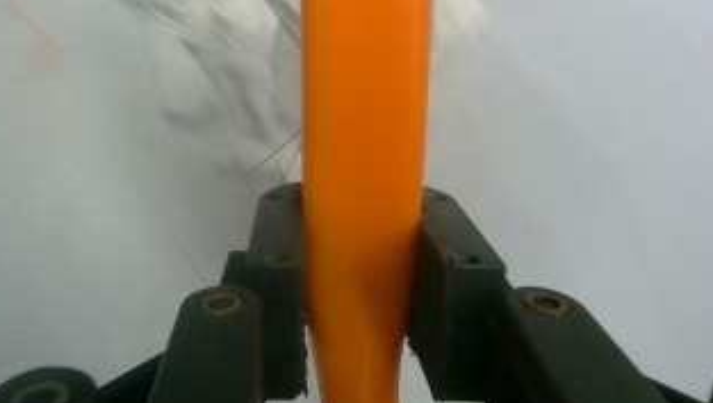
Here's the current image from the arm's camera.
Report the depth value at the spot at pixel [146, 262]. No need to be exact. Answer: Approx. 19 cm.
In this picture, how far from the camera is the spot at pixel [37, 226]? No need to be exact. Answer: Approx. 19 cm.
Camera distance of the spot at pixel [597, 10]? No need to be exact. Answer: Approx. 27 cm.
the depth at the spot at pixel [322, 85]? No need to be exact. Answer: Approx. 8 cm.
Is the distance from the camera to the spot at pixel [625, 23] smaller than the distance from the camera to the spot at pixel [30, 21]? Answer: No.
